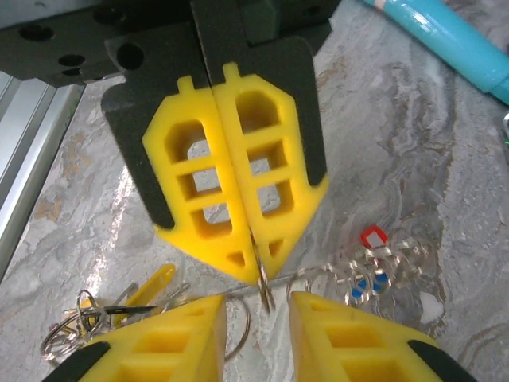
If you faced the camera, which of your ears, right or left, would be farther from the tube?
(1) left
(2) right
(2) right
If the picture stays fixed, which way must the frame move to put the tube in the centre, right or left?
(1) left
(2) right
(2) right
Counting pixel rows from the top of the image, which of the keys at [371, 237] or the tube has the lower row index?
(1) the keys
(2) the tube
(2) the tube
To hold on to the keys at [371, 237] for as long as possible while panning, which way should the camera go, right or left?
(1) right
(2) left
(1) right
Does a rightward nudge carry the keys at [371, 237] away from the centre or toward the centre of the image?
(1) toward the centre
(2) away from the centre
(2) away from the centre
